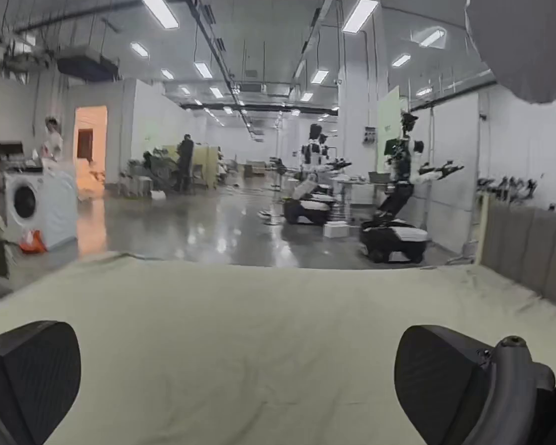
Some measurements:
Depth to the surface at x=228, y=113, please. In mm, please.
7743 millimetres
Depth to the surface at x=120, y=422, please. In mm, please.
356 millimetres
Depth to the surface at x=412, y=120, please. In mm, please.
2685 millimetres
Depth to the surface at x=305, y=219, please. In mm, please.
4427 millimetres
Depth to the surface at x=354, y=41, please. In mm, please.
5777 millimetres
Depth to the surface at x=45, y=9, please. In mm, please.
4129 millimetres
